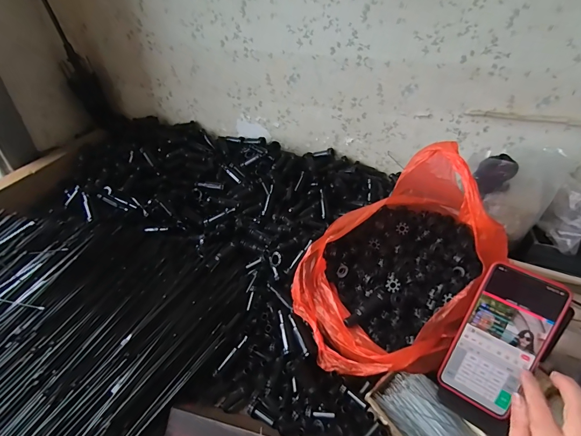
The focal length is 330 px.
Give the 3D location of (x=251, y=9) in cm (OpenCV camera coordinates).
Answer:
(-7.3, -38.7, 61.2)

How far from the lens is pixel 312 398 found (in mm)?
419

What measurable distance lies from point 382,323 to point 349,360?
6.4 centimetres

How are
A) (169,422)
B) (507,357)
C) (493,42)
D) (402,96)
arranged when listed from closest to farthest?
(507,357) → (169,422) → (493,42) → (402,96)

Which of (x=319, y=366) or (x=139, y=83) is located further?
(x=139, y=83)

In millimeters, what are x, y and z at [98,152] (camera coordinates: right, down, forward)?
(-420, -144, 721)

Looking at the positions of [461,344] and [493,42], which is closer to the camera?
[461,344]

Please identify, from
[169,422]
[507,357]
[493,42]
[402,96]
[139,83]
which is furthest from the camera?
[139,83]

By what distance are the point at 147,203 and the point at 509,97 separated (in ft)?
2.307

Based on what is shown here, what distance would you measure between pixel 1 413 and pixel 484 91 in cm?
83.9

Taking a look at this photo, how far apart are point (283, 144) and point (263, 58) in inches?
7.18

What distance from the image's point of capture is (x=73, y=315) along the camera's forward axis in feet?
1.599

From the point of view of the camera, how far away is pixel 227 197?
675 mm

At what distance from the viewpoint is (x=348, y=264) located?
49.7cm

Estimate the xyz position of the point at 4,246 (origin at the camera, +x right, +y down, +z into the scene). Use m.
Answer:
(-0.463, 0.047, 0.532)

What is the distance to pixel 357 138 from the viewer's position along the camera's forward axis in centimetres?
69.7

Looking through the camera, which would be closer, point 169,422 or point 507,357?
point 507,357

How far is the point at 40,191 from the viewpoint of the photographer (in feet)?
2.081

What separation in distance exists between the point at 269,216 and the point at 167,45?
43.0 centimetres

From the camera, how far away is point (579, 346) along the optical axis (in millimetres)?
444

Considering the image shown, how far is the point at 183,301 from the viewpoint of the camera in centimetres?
50.5

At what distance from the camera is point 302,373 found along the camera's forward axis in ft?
1.416

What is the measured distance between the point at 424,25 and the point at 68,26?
0.746 meters
